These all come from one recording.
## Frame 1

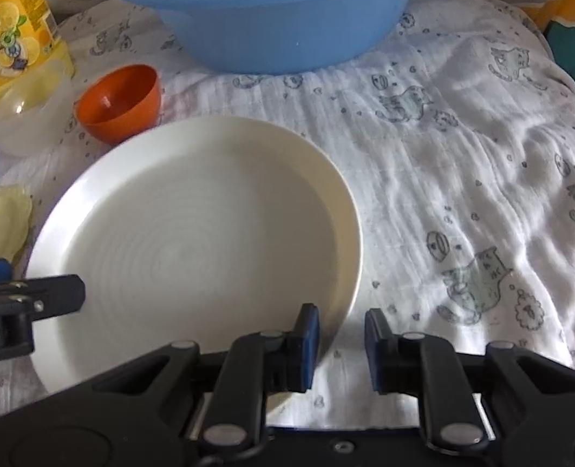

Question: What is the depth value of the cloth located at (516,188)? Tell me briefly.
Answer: I'd say 7.7in.

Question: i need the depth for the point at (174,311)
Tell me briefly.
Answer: Roughly 6.9in from the viewpoint.

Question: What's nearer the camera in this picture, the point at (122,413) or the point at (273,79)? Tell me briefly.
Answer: It looks like the point at (122,413) is nearer.

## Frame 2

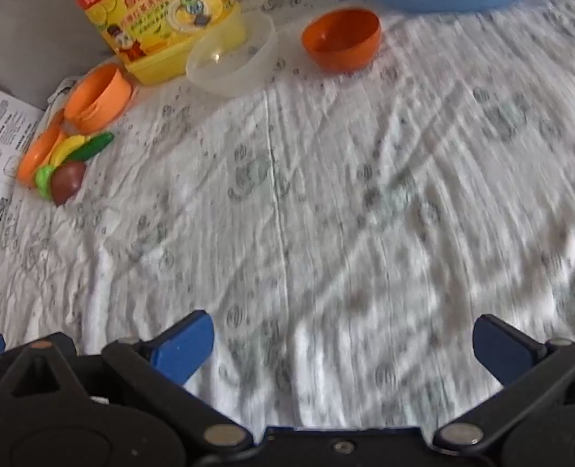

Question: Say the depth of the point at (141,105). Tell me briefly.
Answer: About 16.2in.

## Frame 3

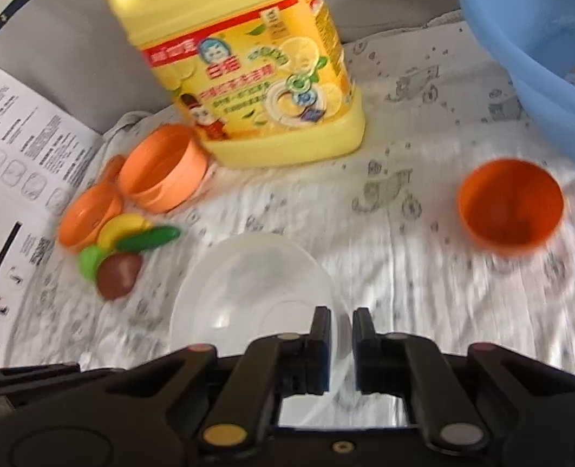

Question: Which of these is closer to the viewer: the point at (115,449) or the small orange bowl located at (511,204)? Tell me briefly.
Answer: The point at (115,449) is closer to the camera.

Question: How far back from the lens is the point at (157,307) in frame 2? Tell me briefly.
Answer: Depth: 11.0in.

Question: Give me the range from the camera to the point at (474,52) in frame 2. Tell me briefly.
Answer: Roughly 10.6in.

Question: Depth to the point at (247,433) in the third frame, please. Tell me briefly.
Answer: About 2.3in.

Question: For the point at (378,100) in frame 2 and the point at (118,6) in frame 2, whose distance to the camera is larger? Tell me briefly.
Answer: The point at (118,6) in frame 2 is the farther one.

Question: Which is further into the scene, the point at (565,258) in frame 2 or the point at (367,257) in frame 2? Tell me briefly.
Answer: The point at (367,257) in frame 2, by depth.

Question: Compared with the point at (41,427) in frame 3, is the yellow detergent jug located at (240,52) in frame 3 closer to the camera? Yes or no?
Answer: No

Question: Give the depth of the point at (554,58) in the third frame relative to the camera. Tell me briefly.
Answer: Estimated at 10.6in.

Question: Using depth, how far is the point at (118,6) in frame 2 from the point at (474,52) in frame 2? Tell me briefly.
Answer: Approximately 13.5in.

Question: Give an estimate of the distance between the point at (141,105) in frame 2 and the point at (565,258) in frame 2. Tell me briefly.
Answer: That's roughly 16.6in.

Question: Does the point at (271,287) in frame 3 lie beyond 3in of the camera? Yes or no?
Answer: Yes

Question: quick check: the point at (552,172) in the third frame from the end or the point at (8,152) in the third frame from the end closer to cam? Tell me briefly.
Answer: The point at (552,172) in the third frame from the end is closest.

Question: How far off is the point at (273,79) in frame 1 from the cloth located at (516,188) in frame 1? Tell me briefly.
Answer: Estimated: 7.1in.

